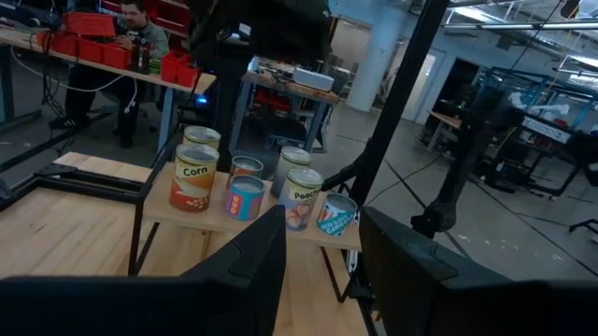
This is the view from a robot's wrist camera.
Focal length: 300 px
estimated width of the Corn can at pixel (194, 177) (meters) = 0.06
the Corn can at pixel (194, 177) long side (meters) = 0.11
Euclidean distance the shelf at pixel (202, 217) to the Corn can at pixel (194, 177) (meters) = 0.07
